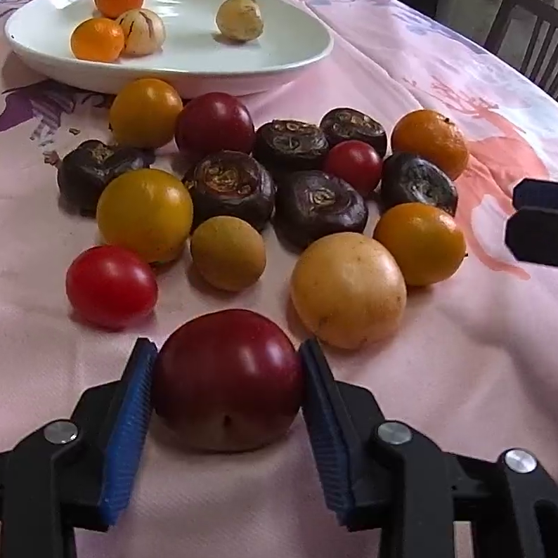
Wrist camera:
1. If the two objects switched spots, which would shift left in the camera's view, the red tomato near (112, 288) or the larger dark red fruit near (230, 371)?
the larger dark red fruit
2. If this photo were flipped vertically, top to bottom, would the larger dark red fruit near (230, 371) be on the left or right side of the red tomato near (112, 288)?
right
